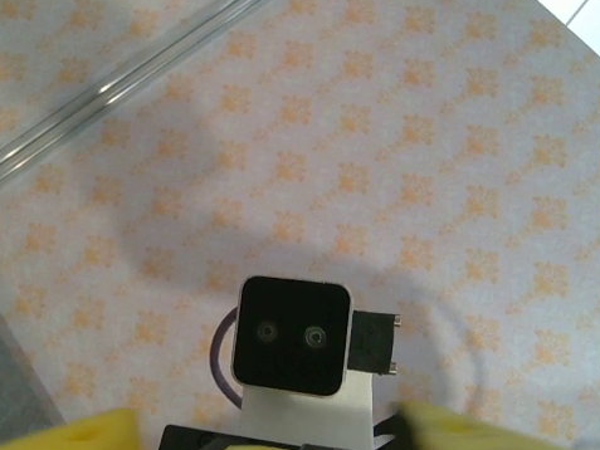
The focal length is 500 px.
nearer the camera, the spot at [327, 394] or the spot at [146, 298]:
the spot at [327, 394]
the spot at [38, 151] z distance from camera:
74 cm
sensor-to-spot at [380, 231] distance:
73 cm
